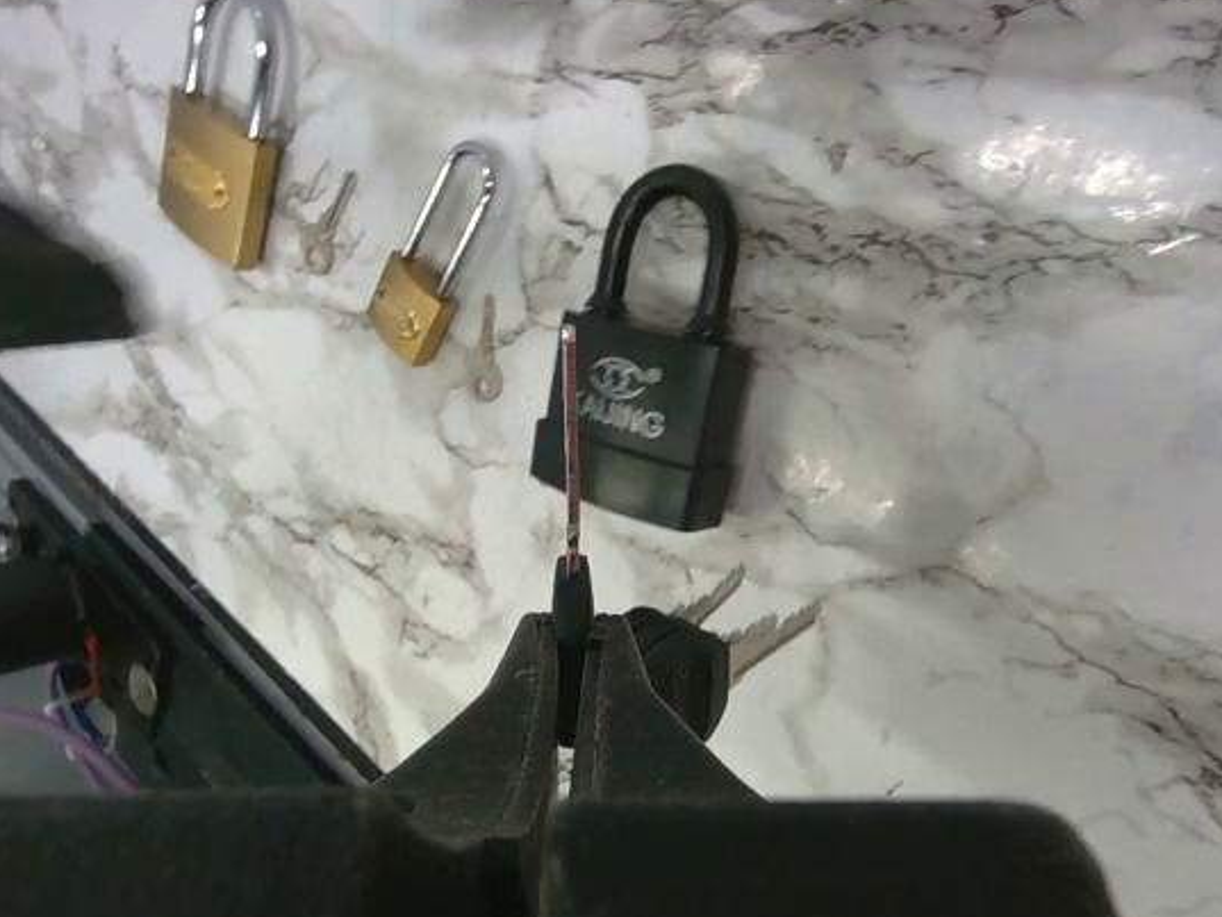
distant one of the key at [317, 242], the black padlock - The key.
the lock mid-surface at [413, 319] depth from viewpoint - 0.294 metres.
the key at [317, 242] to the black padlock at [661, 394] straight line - 0.184 metres.
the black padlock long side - 0.090 metres.
